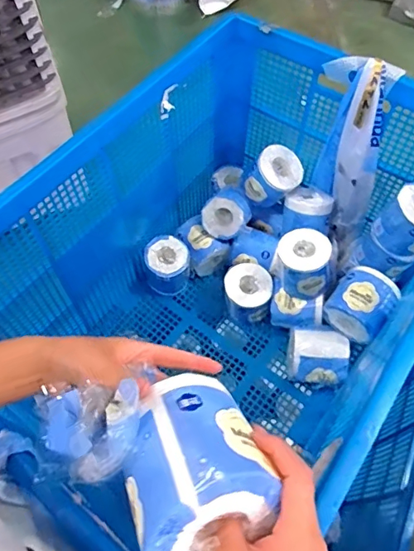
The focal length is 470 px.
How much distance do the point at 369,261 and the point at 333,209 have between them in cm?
14.8

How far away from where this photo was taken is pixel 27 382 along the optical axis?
42.8 cm

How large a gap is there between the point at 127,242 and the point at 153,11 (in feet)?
6.931

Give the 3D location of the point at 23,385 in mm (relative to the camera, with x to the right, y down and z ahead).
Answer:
(-168, 98, 430)

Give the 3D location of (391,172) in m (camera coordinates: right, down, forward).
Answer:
(0.358, -0.205, 0.913)

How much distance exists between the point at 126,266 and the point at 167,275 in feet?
0.351

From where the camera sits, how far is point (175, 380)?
15.26 inches

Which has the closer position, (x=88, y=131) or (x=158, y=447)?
(x=158, y=447)

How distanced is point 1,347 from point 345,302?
25.32 inches

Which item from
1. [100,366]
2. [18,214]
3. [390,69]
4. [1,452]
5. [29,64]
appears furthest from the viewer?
[29,64]

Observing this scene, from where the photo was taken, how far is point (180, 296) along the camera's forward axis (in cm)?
112.4

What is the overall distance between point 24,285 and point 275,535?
600 millimetres

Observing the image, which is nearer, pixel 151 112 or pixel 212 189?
pixel 151 112

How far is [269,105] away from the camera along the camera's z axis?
98.8cm

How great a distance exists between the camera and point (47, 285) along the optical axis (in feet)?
2.735

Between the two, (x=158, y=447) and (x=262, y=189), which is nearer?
(x=158, y=447)

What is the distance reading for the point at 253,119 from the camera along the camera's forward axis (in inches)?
40.66

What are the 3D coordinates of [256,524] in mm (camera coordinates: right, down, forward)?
(32, 163, 330)

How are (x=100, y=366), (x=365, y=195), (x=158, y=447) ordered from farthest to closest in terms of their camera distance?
1. (x=365, y=195)
2. (x=100, y=366)
3. (x=158, y=447)

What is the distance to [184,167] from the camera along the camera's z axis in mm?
1039

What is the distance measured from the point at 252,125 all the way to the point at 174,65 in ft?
1.001

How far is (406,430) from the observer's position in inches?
45.16

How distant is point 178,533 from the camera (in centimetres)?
30.8
